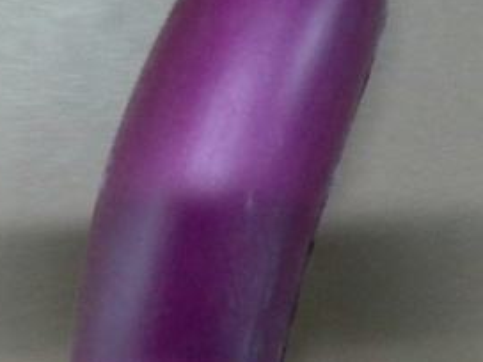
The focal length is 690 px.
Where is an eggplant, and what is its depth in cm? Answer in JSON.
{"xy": [238, 116], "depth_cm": 10.5}
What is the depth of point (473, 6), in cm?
15.3
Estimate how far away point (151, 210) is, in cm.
10.8
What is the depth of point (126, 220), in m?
0.111
